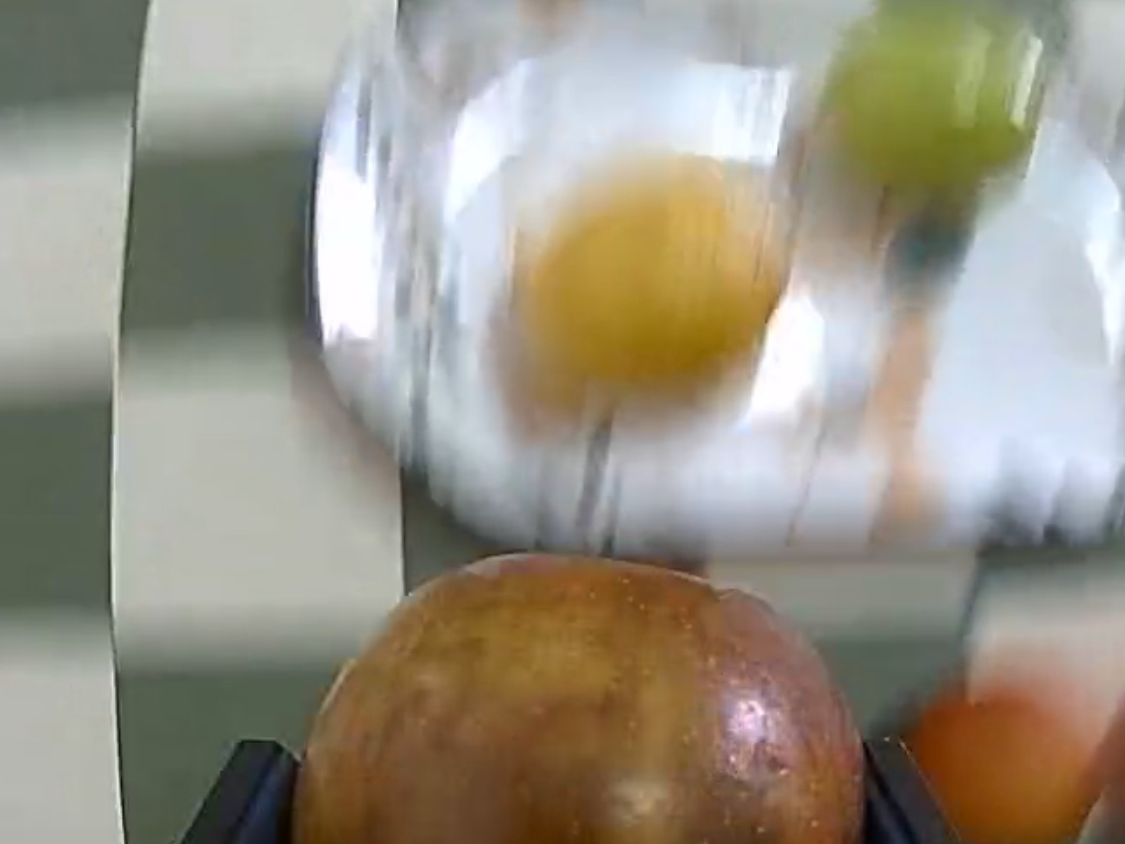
Q1. is the green fruit seen at (933,95) left or right of the yellow fruit seen at (654,294) in this picture?
A1. right

Q2. Which way along the image's horizontal axis does the brown-red apple need to go to meet the green fruit seen at (933,95)? Reply with left or right.
A2. right

Q3. To get the green fruit seen at (933,95) onto the brown-red apple, is the required image direction down or up?
A3. down

Q4. Seen from the camera, does the brown-red apple have to move closer or farther to get over to the green fruit seen at (933,95)?
A4. farther

Q5. From this view, does the yellow fruit seen at (654,294) appear narrower than 100 mm?
A5. Yep

